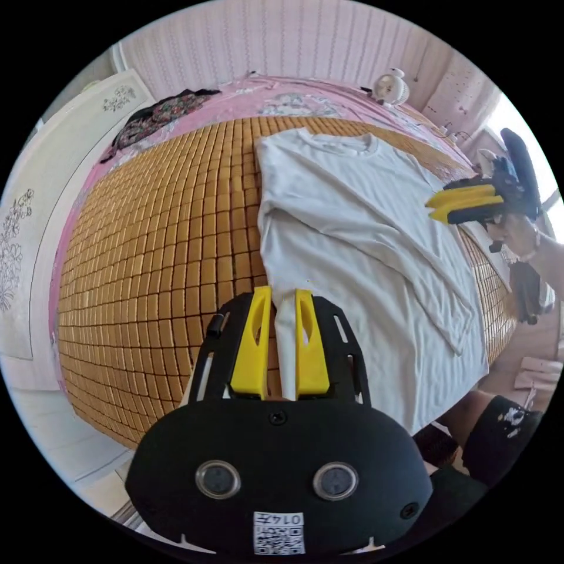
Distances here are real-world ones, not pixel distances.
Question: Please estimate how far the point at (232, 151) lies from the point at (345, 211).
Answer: 31 cm

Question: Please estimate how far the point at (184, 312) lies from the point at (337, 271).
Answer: 24 cm

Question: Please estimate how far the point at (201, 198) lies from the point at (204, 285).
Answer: 18 cm

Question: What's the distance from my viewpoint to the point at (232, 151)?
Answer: 31 cm

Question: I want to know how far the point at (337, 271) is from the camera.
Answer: 24 cm

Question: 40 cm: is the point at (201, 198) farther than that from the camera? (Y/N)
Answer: N

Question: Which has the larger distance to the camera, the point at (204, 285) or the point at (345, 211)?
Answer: the point at (345, 211)

